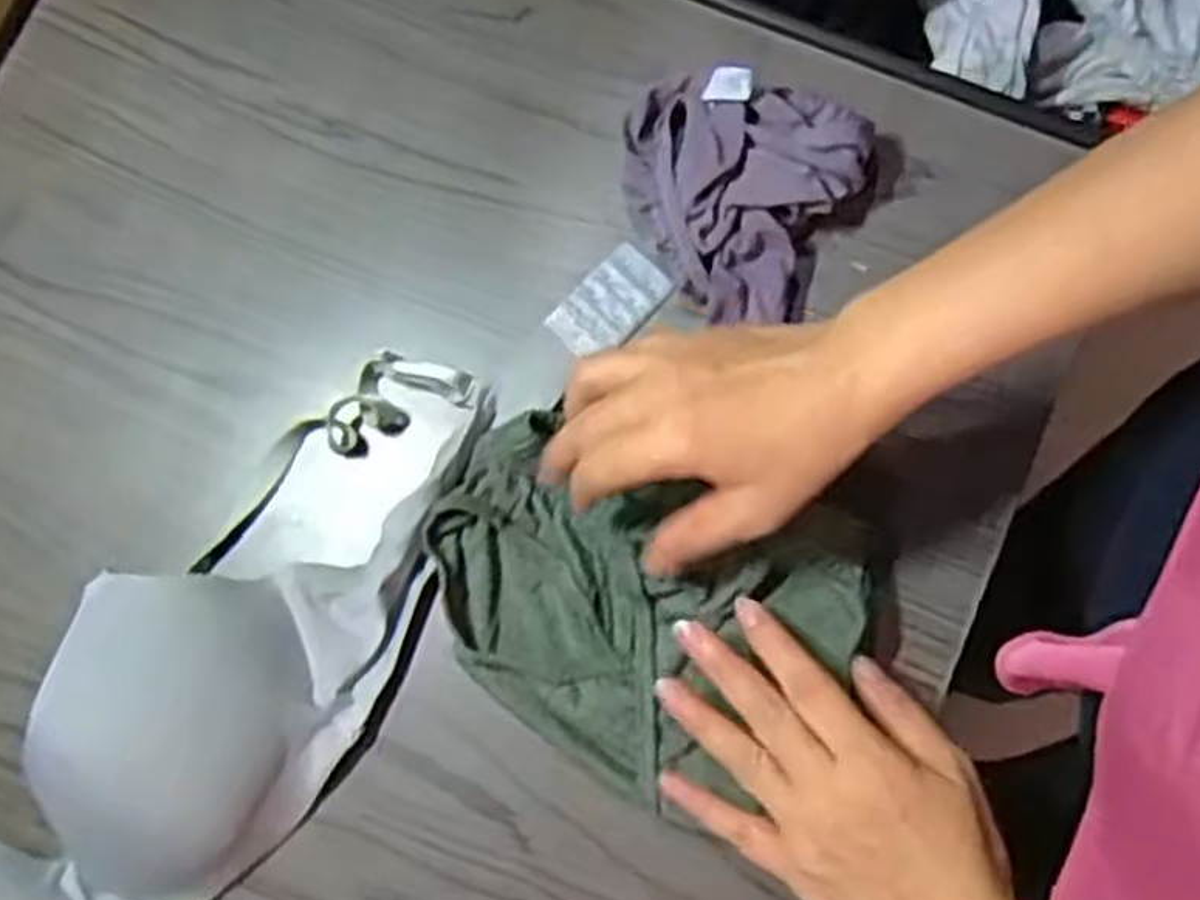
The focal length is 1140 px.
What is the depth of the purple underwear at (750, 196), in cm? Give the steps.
Edge pixels: (733, 66), (731, 327)
True span ≈ 13.3 cm
Span in the image = √((733 − 731)² + (327 − 66)²) = 261 px
Depth = focal length × true span ÷ span in the image = 1140 × 13.3 ÷ 261 = 58.1 cm
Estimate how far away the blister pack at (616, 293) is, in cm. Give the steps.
Edge pixels: (563, 348), (654, 262)
True span ≈ 6.4 cm
Span in the image = √((654 − 563)² + (348 − 262)²) = 125 px
Depth = focal length × true span ÷ span in the image = 1140 × 6.4 ÷ 125 = 58.4 cm
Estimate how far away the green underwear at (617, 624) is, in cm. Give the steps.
Edge pixels: (486, 433), (847, 676)
True span ≈ 20.2 cm
Span in the image = √((847 − 486)² + (676 − 433)²) = 435 px
Depth = focal length × true span ÷ span in the image = 1140 × 20.2 ÷ 435 = 52.9 cm
